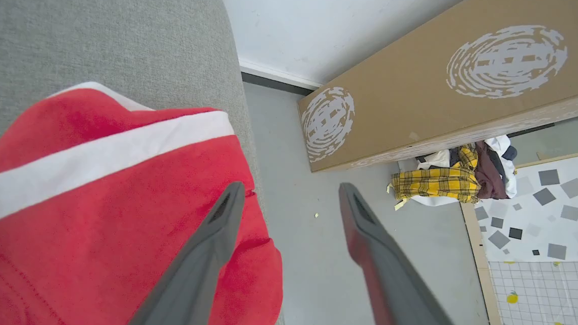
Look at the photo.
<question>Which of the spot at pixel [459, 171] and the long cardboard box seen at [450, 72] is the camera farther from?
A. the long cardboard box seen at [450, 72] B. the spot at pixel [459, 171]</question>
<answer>B</answer>
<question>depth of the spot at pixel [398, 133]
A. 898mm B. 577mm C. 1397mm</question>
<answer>B</answer>
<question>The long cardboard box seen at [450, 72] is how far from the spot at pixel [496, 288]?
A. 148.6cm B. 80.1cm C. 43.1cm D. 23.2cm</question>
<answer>A</answer>
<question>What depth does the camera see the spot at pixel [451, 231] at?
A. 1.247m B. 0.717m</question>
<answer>A</answer>
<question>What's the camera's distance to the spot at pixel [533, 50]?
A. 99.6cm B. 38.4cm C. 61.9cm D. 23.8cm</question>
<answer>B</answer>
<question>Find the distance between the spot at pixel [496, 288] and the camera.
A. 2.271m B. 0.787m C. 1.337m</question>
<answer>C</answer>
